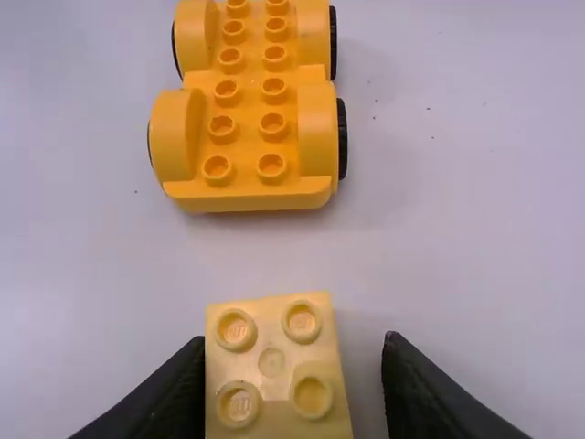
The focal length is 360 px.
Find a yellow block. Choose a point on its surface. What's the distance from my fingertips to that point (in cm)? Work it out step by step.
Where the fingertips would meet: at (296, 355), depth: about 9.5 cm
Yellow block: at (275, 384), depth: about 8.3 cm
Forward = object depth - fingertip depth = 8.3 - 9.5 = -1.2 cm
Right of the fingertips: about -0.5 cm
Down from the fingertips: about 0.2 cm
Straight-line distance = sqrt(forward^2 + right^2 + down^2) = sqrt((-1.2)^2 + (-0.5)^2 + 0.2^2) = 1.3 cm
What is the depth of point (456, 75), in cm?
14.6
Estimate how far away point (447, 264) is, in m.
0.111
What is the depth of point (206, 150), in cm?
11.2
